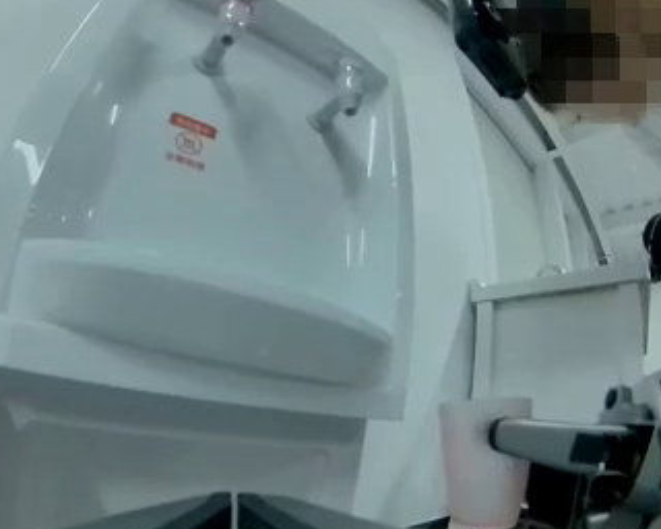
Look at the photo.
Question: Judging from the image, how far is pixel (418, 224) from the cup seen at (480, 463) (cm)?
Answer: Straight line: 77.1 centimeters.

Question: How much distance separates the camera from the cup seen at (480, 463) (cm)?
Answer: The cup seen at (480, 463) sits about 20.3 centimeters away.

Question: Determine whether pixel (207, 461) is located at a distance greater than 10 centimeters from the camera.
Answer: Yes

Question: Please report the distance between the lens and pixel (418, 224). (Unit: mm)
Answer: Looks like 920 millimeters.

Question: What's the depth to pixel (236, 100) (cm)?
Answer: It's about 24.1 centimeters away.

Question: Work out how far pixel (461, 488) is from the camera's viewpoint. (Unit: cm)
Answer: The camera is 21.0 centimeters from pixel (461, 488).

